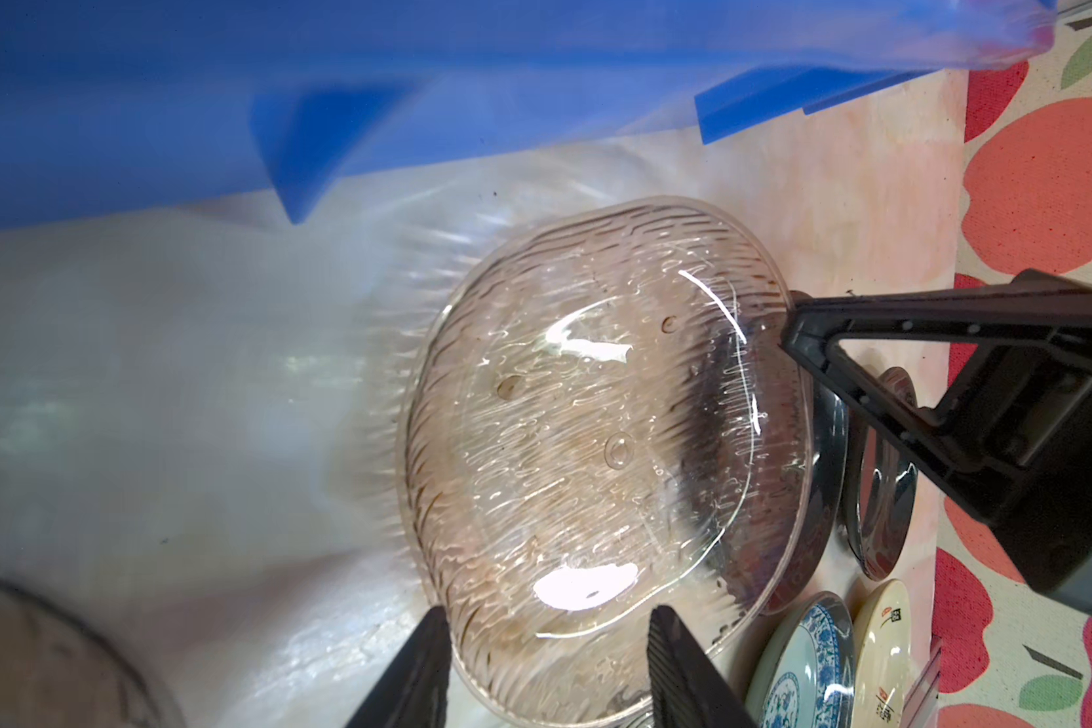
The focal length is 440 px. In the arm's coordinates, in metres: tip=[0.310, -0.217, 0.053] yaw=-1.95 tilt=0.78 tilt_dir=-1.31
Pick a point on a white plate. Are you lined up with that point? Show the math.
White plate: at (877, 686)
Going straight down, the gripper lands at: (460, 563)
Gap right in the picture ≈ 0.395 m
Gap up in the picture ≈ -0.212 m
Picture right, in the arm's axes = (cos(yaw), sin(yaw)) = (cos(-1.95), sin(-1.95)) = (-0.370, -0.929)
Picture up, in the arm's axes = (-sin(yaw), cos(yaw)) = (0.929, -0.370)
Move = gap right · picture right + gap up · picture up = 0.395 · (-0.370, -0.929) + (-0.212) · (0.929, -0.370) = (-0.343, -0.289) m
Goal = tip + move = (0.310, -0.217) + (-0.343, -0.289) = (-0.033, -0.506) m
Length of the move = √((-0.343)² + (-0.289)²) = 0.449 m
Lined up (within 0.02 m)? 0.449 ≥ 0.02, so no
